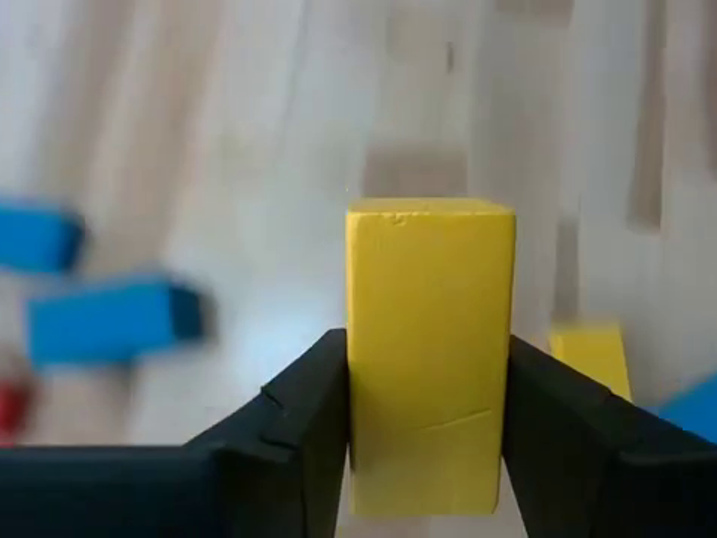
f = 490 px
depth at the yellow block at x=427, y=351 - 0.09 metres
viewer distance to pixel x=129, y=115 - 0.25 metres
pixel x=604, y=380 depth value - 0.18 metres
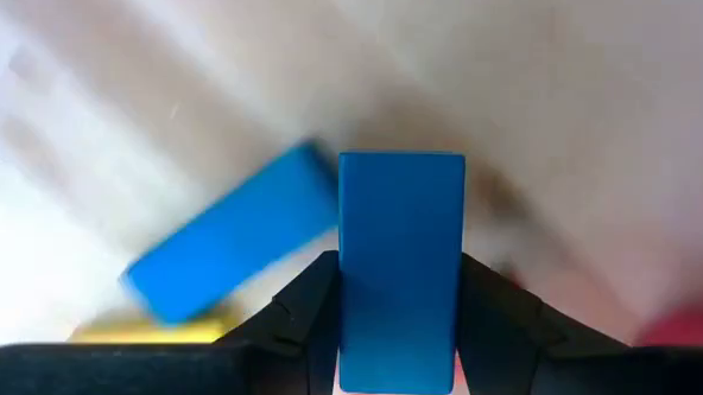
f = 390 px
depth at the blue block at x=401, y=271 - 0.09 metres
viewer distance to pixel x=614, y=48 - 0.11 metres
pixel x=227, y=326 depth value - 0.16 metres
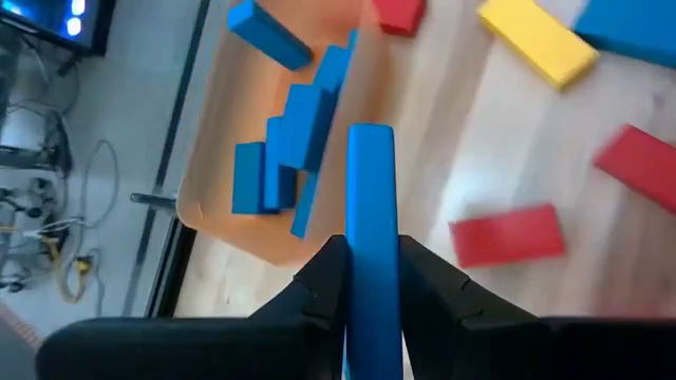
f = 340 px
depth at the blue block at x=370, y=201 - 0.10 metres
viewer distance to pixel x=43, y=110 - 2.40 metres
pixel x=649, y=39 depth value - 0.18 metres
